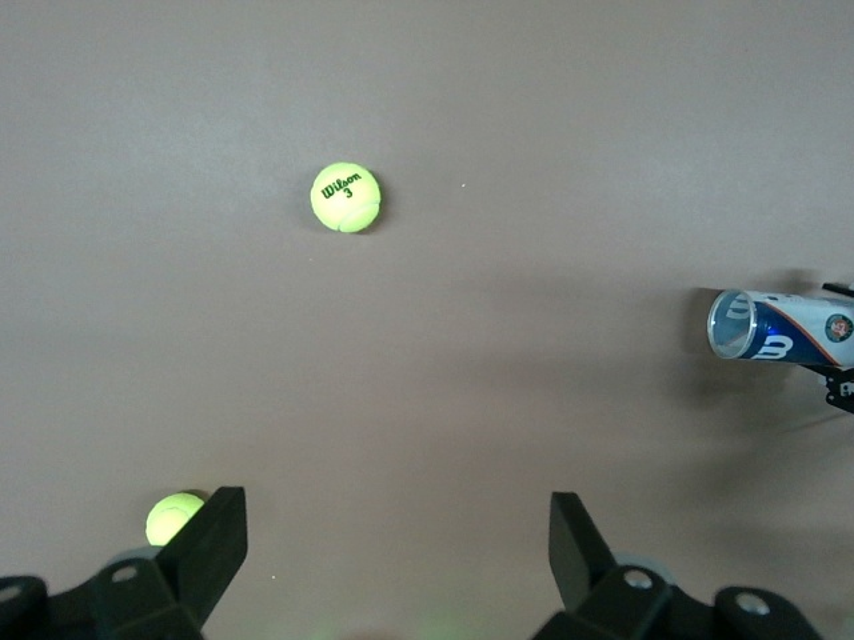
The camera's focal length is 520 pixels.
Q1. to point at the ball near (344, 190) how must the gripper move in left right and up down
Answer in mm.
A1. Left 73 millimetres and up 162 millimetres

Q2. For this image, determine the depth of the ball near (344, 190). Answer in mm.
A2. Roughly 493 millimetres

